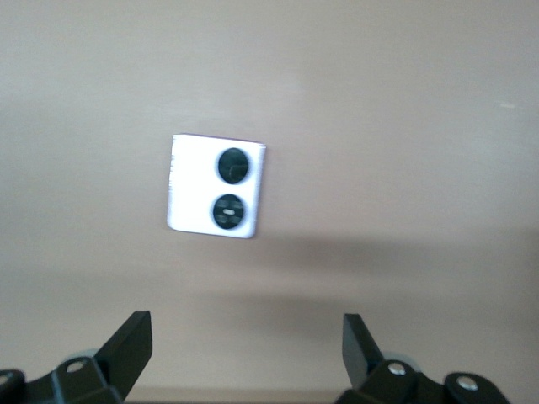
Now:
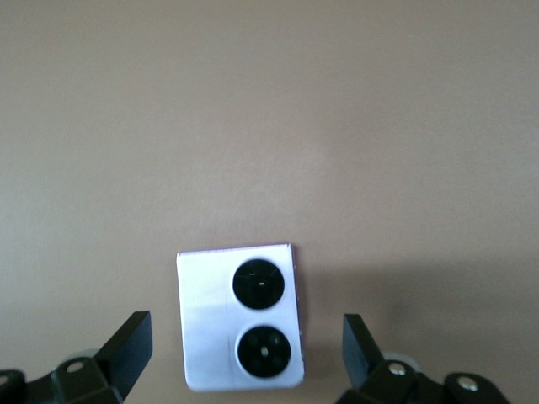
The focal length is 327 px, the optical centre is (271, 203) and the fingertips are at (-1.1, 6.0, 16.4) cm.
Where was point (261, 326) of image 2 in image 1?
[230, 194]
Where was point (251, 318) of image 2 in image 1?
[224, 188]
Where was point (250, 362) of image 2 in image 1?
[217, 217]
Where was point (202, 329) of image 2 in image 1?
[186, 189]
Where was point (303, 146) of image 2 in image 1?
[284, 75]
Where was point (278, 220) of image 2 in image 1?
[256, 125]
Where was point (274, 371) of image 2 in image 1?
[233, 225]
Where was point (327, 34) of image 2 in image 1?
out of view
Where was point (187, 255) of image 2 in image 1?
[183, 136]
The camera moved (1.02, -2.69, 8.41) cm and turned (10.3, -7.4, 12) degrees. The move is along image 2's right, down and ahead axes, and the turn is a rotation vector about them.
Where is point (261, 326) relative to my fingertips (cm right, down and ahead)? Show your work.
Same point in image 1: (230, 194)
Lens distortion: small
With the camera's turn undone = (230, 194) rotated by (-10.3, 7.4, -12) degrees = (277, 257)
Parallax in y = 257 - 326 = -69 px
Pixels from centre = 257 - 203 = 54 px
Depth = (focal length × move down - pixels from centre × move ahead) / parallax = (327 × (-2.69) - 54 × 8.41) / (-69) = (-879.63 - 454.14) / (-69) = -1333.77 / (-69) = 19.3 cm
Right of the camera = (x - centre x) × depth / focal length = (261 - 271) × 19.3 / 327 = -0.6 cm
Down from the camera = (y - centre y) × depth / focal length = (326 - 203) × 19.3 / 327 = 7.3 cm
Offset = (right, down, depth) - fingertips = (-0.6, 7.3, 19.3) - (-1.1, 6.0, 16.4) = (0.5, 1.3, 2.9) cm
Between the fingers? no
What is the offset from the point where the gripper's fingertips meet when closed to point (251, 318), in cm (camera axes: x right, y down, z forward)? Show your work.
Same point in image 1: (224, 188)
Lens distortion: small
With the camera's turn undone = (224, 188) rotated by (-10.3, 7.4, -12) degrees = (270, 252)
Parallax in y = 252 - 318 = -66 px
Pixels from centre = 252 - 203 = 49 px
Depth = (focal length × move down - pixels from centre × move ahead) / parallax = (327 × (-2.69) - 49 × 8.41) / (-66) = (-879.63 - 412.09) / (-66) = -1291.72 / (-66) = 19.6 cm
Right of the camera = (x - centre x) × depth / focal length = (251 - 271) × 19.6 / 327 = -1.2 cm
Down from the camera = (y - centre y) × depth / focal length = (318 - 203) × 19.6 / 327 = 6.9 cm
Offset = (right, down, depth) - fingertips = (-1.2, 6.9, 19.6) - (-1.1, 6.0, 16.4) = (-0.1, 0.9, 3.2) cm
Between the fingers? no
